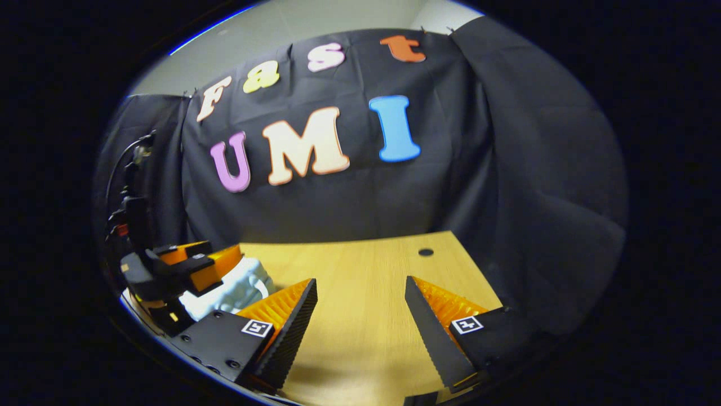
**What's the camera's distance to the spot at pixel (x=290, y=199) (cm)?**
Around 83.0 centimeters.

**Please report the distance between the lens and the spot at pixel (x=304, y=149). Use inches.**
Around 30.1 inches.

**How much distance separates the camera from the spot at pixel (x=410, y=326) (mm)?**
Around 328 millimeters.

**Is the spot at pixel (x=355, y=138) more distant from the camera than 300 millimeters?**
Yes.

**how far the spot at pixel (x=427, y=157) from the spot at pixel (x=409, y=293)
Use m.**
Around 0.726 meters.

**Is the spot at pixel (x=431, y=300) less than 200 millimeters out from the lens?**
Yes.

